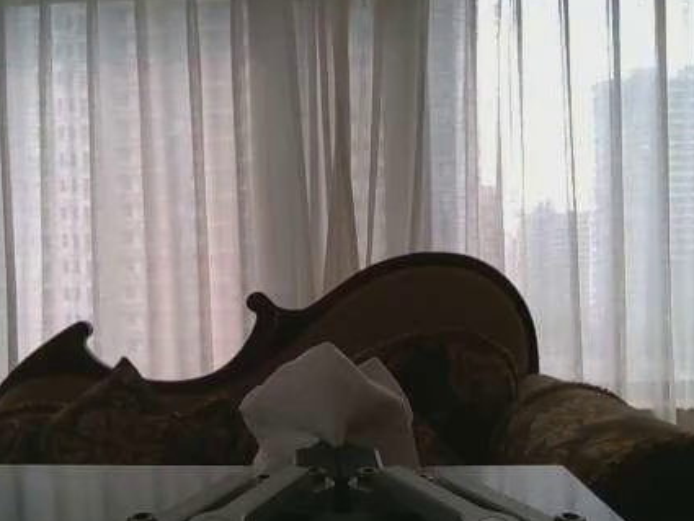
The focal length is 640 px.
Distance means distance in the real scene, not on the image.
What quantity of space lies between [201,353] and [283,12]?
1.343 meters

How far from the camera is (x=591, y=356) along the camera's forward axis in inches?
94.91

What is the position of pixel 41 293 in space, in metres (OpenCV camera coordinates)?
(-1.204, 0.127, 2.422)

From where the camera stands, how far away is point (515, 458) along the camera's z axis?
1341 millimetres

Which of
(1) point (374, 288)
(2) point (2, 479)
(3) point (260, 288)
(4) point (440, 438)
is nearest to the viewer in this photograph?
(2) point (2, 479)

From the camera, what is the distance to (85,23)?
2472mm

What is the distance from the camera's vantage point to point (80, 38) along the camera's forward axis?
8.100 ft

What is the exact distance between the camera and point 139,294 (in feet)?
7.963

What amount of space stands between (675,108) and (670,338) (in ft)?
2.791

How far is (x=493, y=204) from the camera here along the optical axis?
2468 mm

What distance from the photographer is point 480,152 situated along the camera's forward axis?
8.123 feet

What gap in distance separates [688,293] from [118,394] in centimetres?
205.2

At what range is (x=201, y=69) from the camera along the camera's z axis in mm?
2469

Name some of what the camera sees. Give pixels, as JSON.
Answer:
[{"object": "white paper wad", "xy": [325, 400]}]

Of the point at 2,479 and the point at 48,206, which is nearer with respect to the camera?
the point at 2,479

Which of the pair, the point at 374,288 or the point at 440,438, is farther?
the point at 374,288

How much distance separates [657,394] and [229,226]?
1.721 meters

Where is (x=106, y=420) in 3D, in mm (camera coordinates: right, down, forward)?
(-586, 391, 1491)
